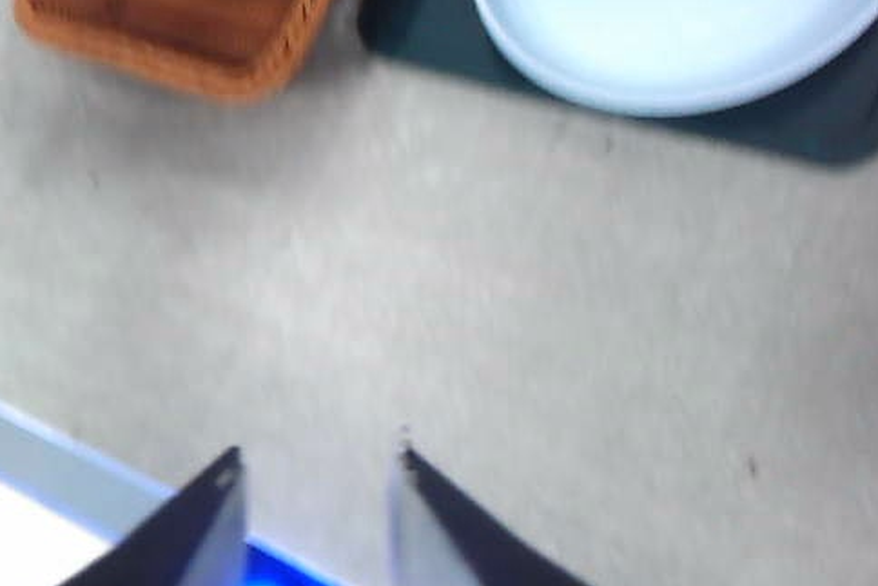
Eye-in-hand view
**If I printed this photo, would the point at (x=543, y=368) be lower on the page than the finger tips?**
No

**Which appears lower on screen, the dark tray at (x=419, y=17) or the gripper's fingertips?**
The gripper's fingertips

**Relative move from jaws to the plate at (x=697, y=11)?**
Right 18 centimetres, up 6 centimetres and forward 30 centimetres

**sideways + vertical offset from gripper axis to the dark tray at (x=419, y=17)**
Right 6 centimetres and up 6 centimetres

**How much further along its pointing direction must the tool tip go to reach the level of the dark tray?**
36 centimetres

